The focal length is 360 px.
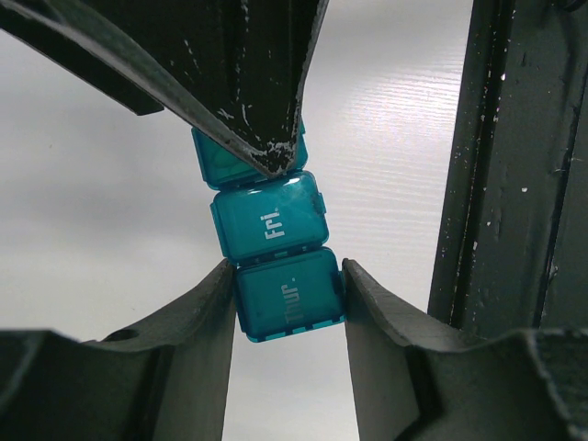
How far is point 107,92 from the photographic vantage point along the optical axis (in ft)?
0.488

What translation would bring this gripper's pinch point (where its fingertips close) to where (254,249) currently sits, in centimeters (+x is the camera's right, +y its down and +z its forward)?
(-1.3, -0.8, -1.9)

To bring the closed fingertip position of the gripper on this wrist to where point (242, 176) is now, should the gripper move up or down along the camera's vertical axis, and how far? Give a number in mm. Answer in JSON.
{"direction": "up", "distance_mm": 35}

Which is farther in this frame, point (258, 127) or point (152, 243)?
point (152, 243)

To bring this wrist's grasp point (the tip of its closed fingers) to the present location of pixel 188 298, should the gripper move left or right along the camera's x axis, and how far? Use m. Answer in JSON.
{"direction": "left", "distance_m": 0.028}

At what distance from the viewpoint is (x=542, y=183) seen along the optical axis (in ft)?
0.928

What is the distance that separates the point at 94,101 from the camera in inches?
12.52

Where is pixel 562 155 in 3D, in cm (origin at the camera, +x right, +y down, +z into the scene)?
(20.9, -5.3, 27.9)

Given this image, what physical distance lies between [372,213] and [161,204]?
187mm

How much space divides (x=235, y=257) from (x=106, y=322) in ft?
0.915

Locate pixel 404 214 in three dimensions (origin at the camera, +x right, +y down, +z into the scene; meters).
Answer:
(0.090, -0.007, 0.301)

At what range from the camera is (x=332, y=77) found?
293 mm

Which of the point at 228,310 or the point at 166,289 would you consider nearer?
the point at 228,310

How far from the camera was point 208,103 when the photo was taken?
0.081 m

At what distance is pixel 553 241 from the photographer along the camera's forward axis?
0.940ft

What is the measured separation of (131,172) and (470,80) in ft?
0.980

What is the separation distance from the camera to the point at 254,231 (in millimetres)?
130

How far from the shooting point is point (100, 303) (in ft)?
1.119

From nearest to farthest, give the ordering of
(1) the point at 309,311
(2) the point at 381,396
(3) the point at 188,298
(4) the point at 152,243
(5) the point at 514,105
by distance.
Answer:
(2) the point at 381,396
(3) the point at 188,298
(1) the point at 309,311
(5) the point at 514,105
(4) the point at 152,243

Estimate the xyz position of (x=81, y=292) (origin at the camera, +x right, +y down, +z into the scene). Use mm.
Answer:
(-208, 67, 342)

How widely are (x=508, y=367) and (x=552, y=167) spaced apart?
0.308m

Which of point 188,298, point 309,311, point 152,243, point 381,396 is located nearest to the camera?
point 381,396

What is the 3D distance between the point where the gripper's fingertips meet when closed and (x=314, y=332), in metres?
0.190

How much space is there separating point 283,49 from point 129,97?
3.74 inches

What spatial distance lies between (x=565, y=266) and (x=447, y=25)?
0.215 metres

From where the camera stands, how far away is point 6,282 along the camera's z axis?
35.1 centimetres
